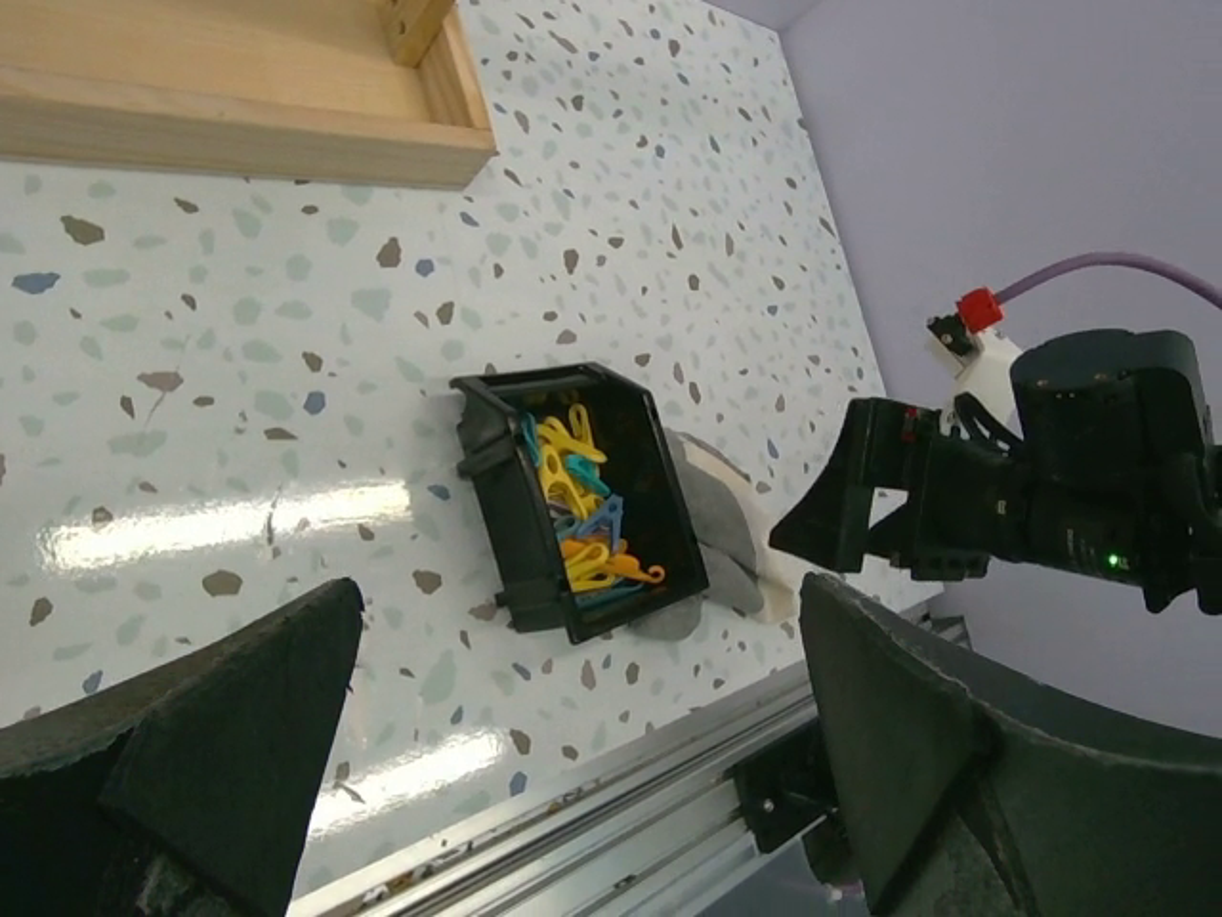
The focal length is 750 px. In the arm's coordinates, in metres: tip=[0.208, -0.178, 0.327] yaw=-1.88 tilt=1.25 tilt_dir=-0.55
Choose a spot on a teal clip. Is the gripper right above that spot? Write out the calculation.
Teal clip: pixel (583, 469)
Going straight down, the gripper lands at: (239, 667)
Gap right in the picture: about 0.195 m
Gap up in the picture: about 0.142 m
Picture right, in the arm's axes = (cos(yaw), sin(yaw)) = (cos(-1.88), sin(-1.88)) = (-0.304, -0.953)
Picture up, in the arm's axes = (-sin(yaw), cos(yaw)) = (0.953, -0.304)
Move = gap right * picture right + gap up * picture up = 0.195 * (-0.304, -0.953) + 0.142 * (0.953, -0.304) = (0.076, -0.229) m
Target = tip + move = (0.208, -0.178) + (0.076, -0.229) = (0.284, -0.407) m
Length of the move = sqrt(0.076^2 + (-0.229)^2) = 0.241 m
Lined up (within 0.02 m)? 0.241 >= 0.02, so no
